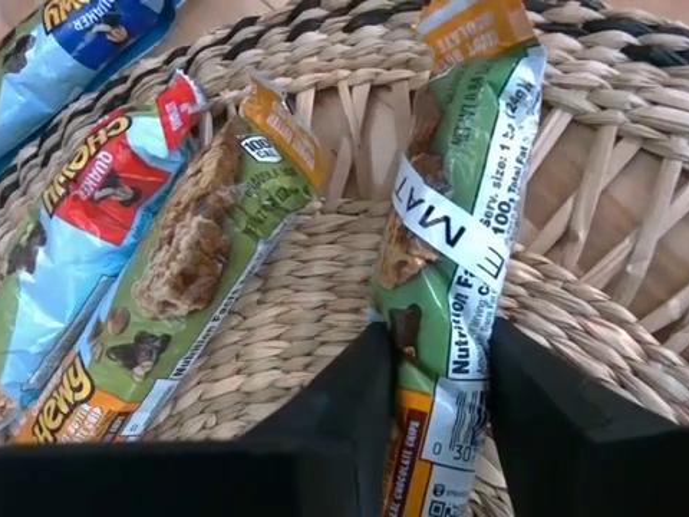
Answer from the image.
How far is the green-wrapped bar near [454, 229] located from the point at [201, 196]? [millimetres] That's roughly 60 millimetres.
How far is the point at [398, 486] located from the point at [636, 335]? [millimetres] That's roughly 58 millimetres.
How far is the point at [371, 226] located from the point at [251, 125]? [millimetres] That's roughly 38 millimetres.
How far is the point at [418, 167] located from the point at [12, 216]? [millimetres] That's roughly 146 millimetres.
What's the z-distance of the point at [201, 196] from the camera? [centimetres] Around 11.3 centimetres.
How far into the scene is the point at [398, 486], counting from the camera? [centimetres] It's about 8.9 centimetres away.
